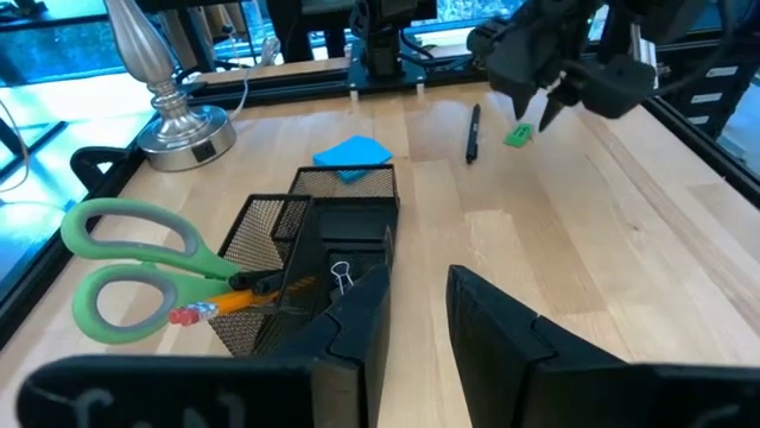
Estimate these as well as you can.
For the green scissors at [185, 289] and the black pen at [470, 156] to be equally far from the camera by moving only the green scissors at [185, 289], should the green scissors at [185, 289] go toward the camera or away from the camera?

Away from the camera.

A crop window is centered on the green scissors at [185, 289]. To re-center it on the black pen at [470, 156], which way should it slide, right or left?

Right.

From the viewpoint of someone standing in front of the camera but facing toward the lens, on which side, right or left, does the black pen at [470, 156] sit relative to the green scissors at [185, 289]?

Left.

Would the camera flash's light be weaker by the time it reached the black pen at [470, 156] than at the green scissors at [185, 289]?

Yes.

